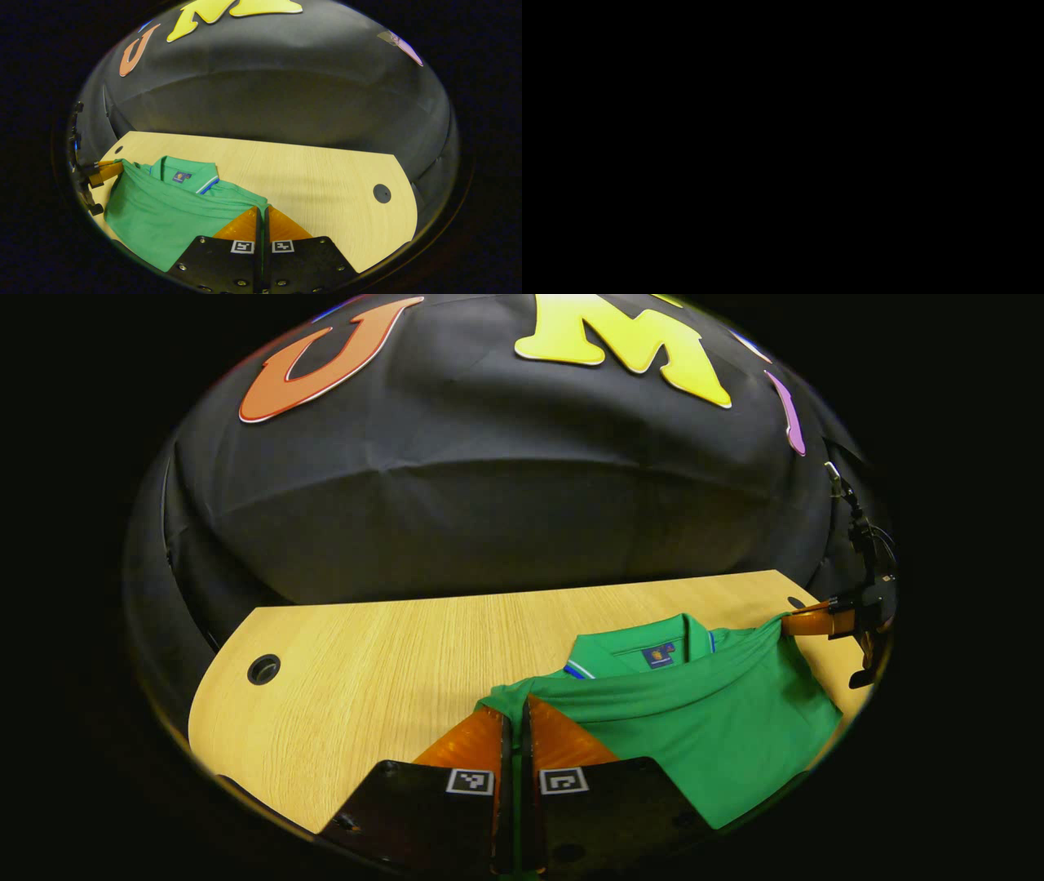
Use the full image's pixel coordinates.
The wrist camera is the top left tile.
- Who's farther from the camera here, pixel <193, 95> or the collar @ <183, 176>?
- Pixel <193, 95>
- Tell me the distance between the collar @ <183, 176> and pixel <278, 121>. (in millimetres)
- 239 mm
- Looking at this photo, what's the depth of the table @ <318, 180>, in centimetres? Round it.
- 22 cm
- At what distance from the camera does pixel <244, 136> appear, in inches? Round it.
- 13 in
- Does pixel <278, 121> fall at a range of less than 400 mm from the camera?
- Yes
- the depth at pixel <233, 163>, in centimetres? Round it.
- 26 cm
